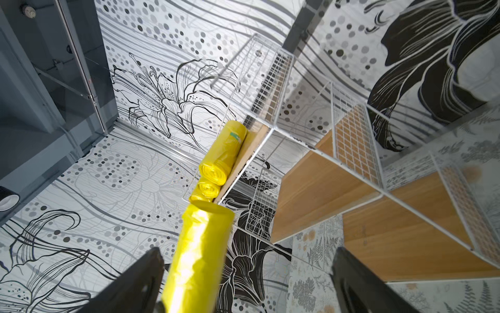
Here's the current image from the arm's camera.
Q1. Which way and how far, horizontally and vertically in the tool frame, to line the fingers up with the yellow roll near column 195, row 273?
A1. 4 cm left, 5 cm down

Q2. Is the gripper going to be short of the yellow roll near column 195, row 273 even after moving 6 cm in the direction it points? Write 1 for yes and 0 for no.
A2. 0

